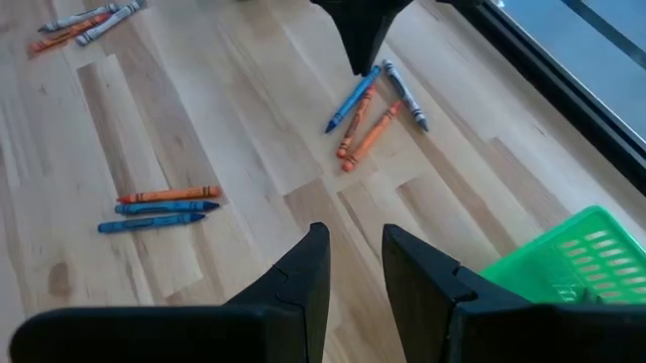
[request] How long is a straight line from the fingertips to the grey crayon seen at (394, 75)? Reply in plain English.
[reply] I estimate 263 mm.
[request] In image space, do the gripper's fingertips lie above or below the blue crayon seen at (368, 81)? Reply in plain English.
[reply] The gripper's fingertips appear below the blue crayon seen at (368, 81) in the photo.
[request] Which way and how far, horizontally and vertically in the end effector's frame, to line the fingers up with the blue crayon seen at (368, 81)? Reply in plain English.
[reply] The sideways and vertical offset from the gripper's axis to the blue crayon seen at (368, 81) is 30 mm right and 35 mm up.
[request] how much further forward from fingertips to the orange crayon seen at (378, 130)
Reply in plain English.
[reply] 212 mm forward.
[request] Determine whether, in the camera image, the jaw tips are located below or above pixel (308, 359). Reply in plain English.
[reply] The jaw tips appear above pixel (308, 359) in the camera image.
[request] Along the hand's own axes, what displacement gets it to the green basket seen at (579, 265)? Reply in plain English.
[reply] Head 189 mm right, 97 mm down and 122 mm forward.
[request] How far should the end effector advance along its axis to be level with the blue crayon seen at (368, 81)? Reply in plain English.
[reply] 252 mm along the approach axis.
